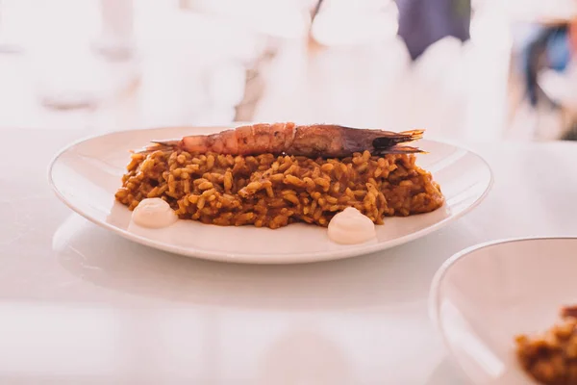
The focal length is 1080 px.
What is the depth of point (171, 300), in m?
0.557
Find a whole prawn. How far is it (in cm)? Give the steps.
Position in the image: (297, 141)
Edge pixels: (145, 149), (420, 138)
Apparent size = sqrt((420 - 145)**2 + (149 - 138)**2) = 275 px
Physical size ~ 16.8 cm
Distance from the camera = focal length * physical size / apparent size = 1080 * 16.8 / 275 = 66.0 cm
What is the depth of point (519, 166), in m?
0.787
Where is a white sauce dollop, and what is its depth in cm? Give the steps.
Position in the image: (351, 227)
Edge pixels: (329, 226), (374, 228)
Apparent size = sqrt((374 - 329)**2 + (228 - 226)**2) = 45 px
Physical size ~ 2.5 cm
Distance from the camera = focal length * physical size / apparent size = 1080 * 2.5 / 45 = 60.0 cm
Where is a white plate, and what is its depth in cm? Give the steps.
Position in the image: (249, 243)
Edge pixels: (57, 192), (476, 204)
Apparent size = sqrt((476 - 57)**2 + (204 - 192)**2) = 419 px
Physical size ~ 24.6 cm
Distance from the camera = focal length * physical size / apparent size = 1080 * 24.6 / 419 = 63.4 cm
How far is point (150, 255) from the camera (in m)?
0.603
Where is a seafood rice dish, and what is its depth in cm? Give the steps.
Position in the image: (283, 174)
Edge pixels: (124, 177), (430, 174)
Apparent size = sqrt((430 - 124)**2 + (177 - 174)**2) = 306 px
Physical size ~ 18.3 cm
Distance from the camera = focal length * physical size / apparent size = 1080 * 18.3 / 306 = 64.6 cm
